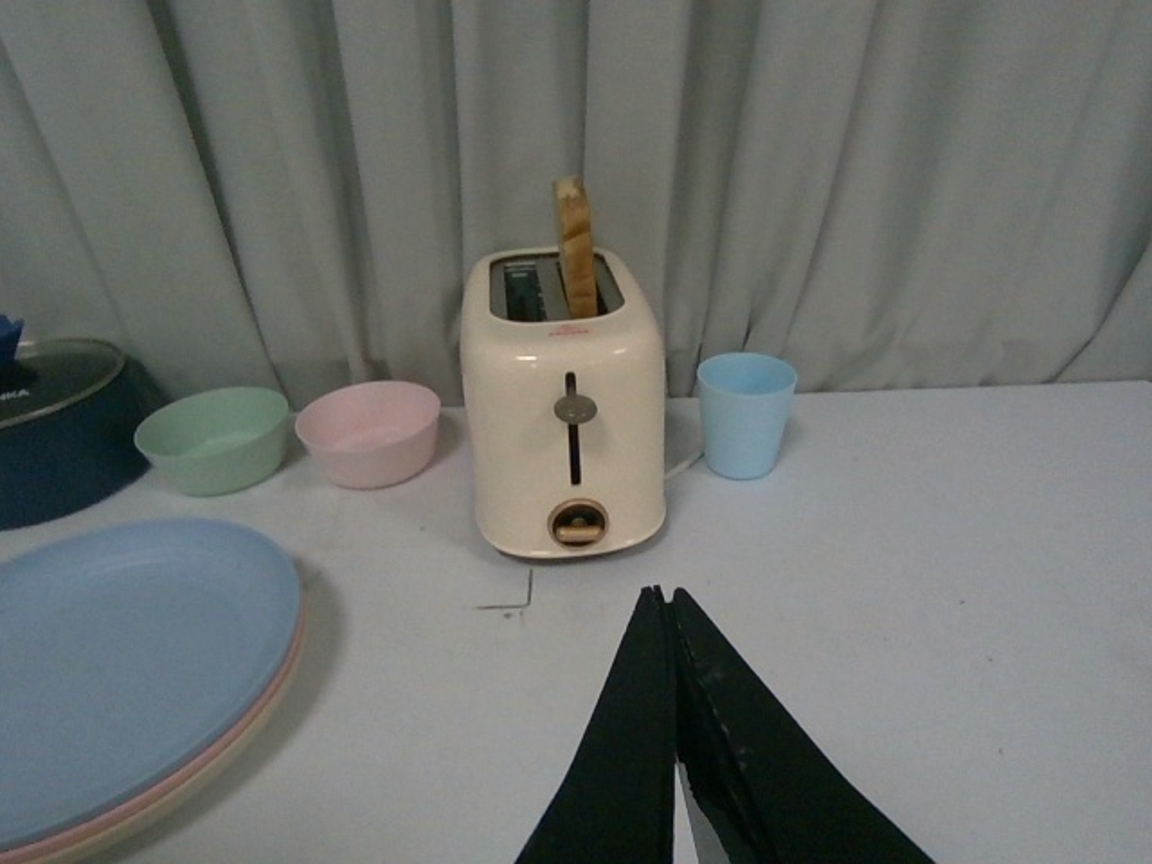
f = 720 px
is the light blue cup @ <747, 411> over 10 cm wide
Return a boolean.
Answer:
false
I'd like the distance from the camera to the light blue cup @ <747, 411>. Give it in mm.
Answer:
540 mm
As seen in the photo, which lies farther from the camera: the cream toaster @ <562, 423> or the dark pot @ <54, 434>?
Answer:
the dark pot
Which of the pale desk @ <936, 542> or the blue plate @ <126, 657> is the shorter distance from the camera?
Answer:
the blue plate
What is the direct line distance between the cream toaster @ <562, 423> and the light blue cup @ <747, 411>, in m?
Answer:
0.176 m
